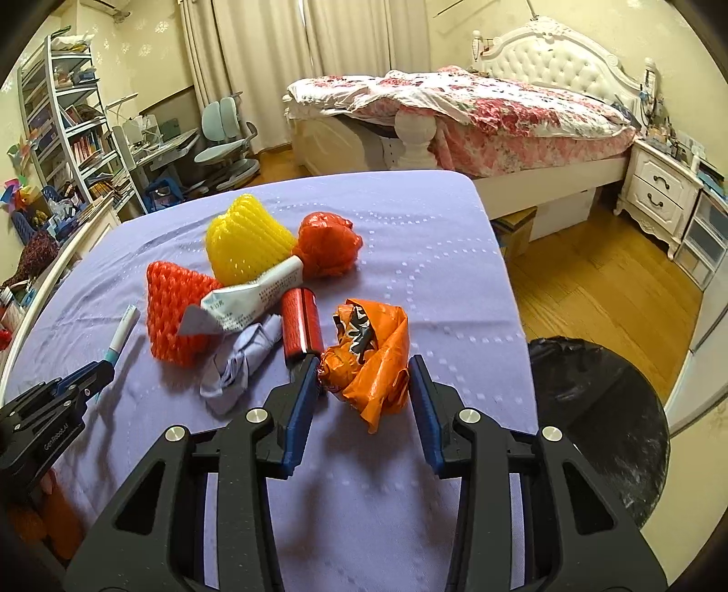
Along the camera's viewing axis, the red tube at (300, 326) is 0.16 meters out.
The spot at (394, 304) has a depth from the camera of 0.19 meters.
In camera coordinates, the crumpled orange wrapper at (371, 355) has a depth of 0.11 meters.
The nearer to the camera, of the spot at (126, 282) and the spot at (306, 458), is the spot at (306, 458).
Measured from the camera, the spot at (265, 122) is 2.25 meters away.
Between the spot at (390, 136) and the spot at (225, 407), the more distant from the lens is the spot at (390, 136).
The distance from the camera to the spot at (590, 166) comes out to 0.87 meters.
